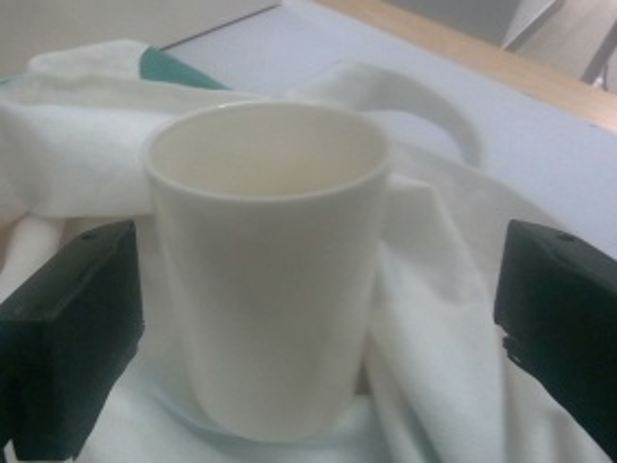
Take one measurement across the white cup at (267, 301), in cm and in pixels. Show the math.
Actual size ~ 11.5 cm
Edge pixels: (267, 102), (267, 439)
Apparent size = 439 - 102 = 337 px
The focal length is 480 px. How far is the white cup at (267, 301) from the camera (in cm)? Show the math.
Distance = focal length * actual size / apparent size = 480 * 11.5 / 337 = 16.4 cm
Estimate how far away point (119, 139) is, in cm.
18.0
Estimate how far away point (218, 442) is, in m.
0.17
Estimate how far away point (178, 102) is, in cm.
22.0
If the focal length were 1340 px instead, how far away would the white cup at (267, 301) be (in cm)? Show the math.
Distance = focal length * actual size / apparent size = 1340 * 11.5 / 337 = 45.7 cm
